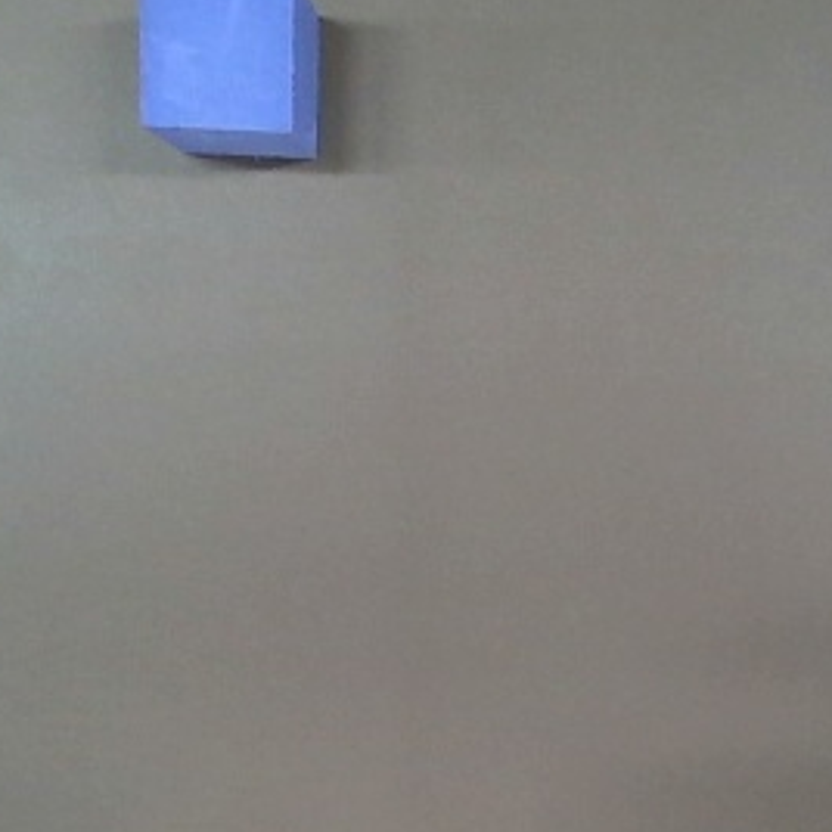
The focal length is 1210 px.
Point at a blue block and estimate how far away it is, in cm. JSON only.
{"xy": [228, 29], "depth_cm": 46.0}
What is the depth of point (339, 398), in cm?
54.1
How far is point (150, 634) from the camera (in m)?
0.561
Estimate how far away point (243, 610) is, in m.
0.559
